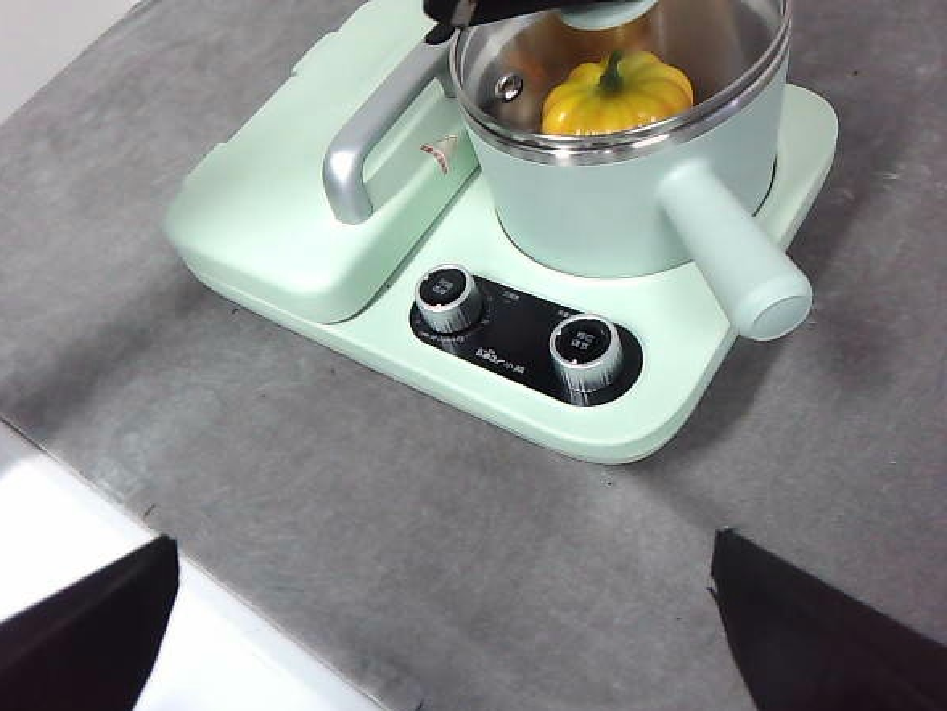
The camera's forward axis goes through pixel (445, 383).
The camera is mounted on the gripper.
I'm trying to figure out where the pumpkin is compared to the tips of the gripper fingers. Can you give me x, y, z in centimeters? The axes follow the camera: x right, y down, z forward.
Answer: (9.0, -18.1, 25.5)
